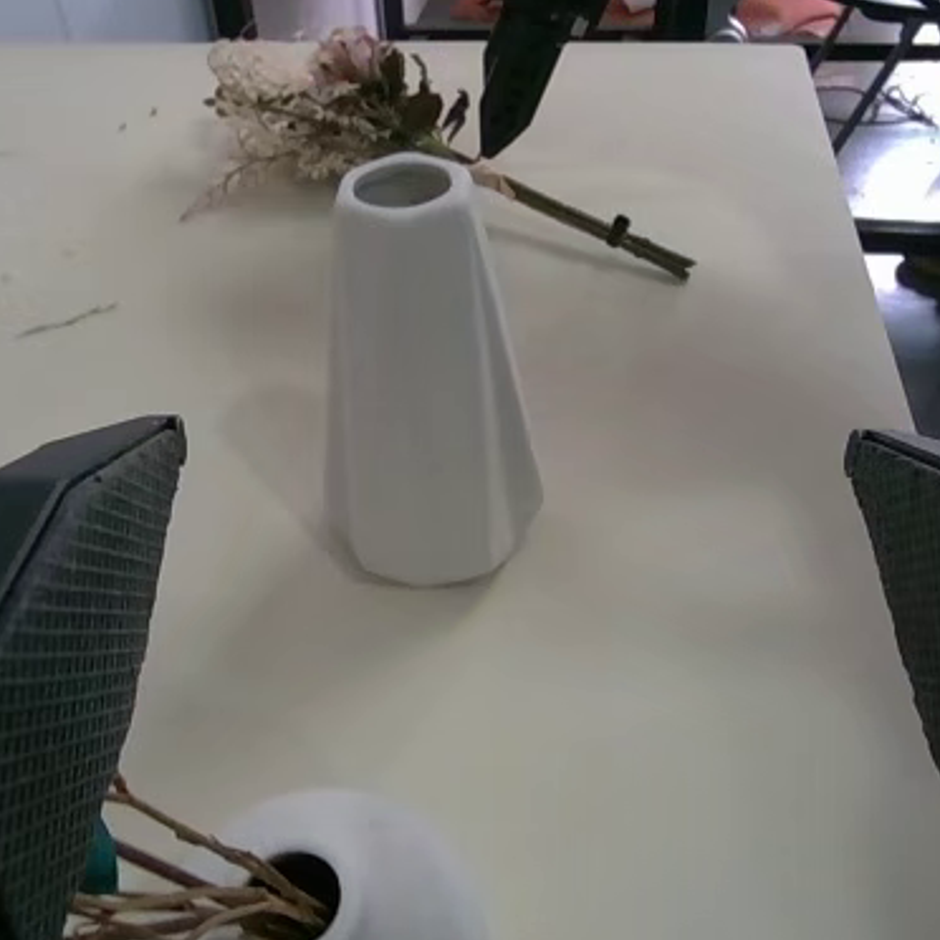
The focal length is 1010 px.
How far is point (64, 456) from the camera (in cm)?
8.6
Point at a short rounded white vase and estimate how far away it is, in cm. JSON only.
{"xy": [408, 933], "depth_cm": 18.3}
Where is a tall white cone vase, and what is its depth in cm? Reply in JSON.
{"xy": [430, 458], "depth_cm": 31.5}
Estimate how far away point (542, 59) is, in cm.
47.1
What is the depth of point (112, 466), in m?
0.09
